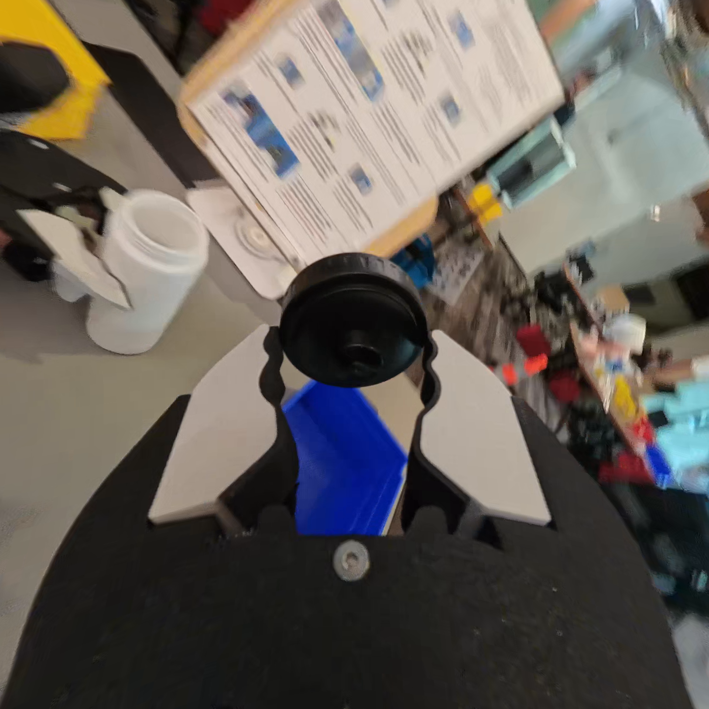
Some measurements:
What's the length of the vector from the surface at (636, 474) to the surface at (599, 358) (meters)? 0.83 meters
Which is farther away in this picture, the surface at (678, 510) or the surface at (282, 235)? The surface at (678, 510)
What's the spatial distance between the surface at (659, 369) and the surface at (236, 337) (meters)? 5.90 meters
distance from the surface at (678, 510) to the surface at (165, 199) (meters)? 3.01 meters
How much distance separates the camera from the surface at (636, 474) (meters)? 2.08 meters
